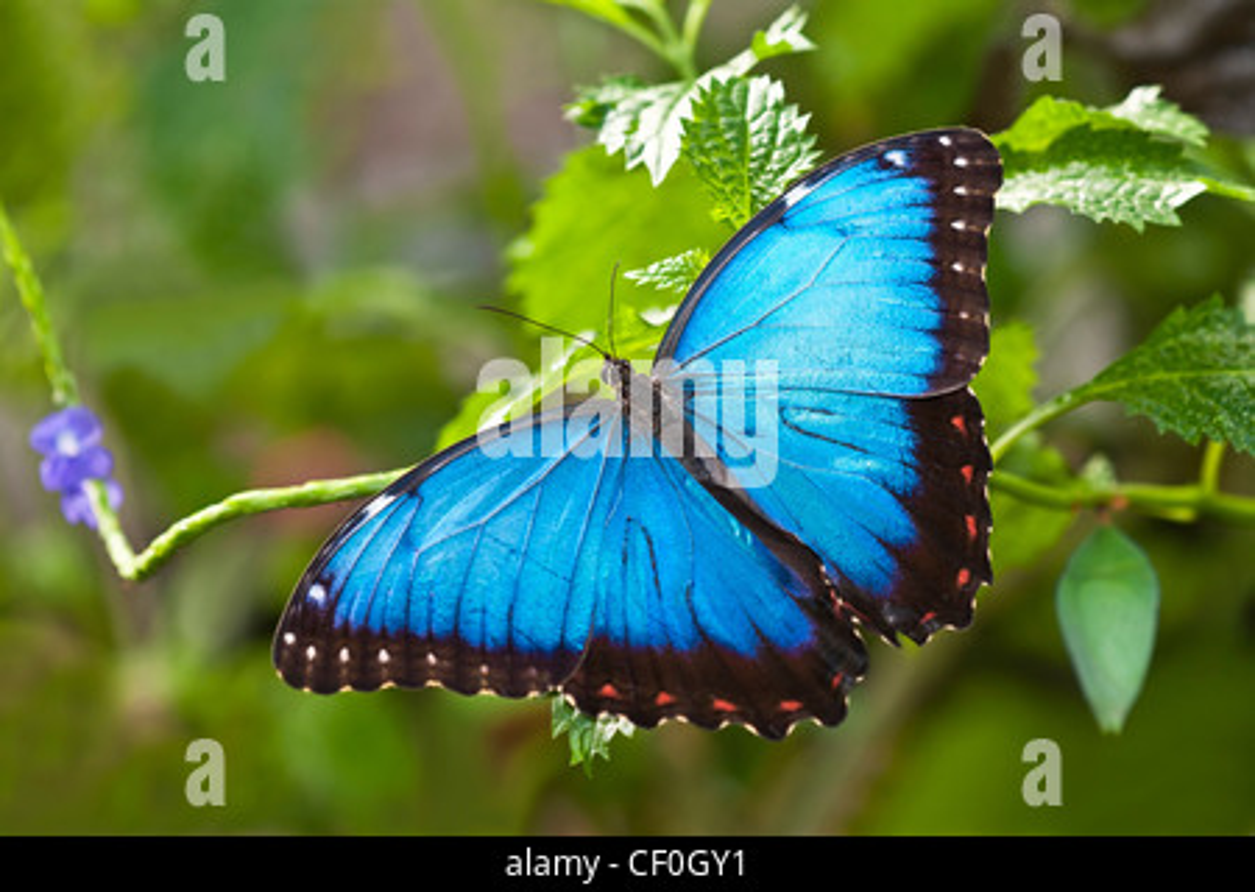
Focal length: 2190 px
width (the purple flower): 0.009 metres
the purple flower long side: 0.015 metres
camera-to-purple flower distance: 0.270 metres
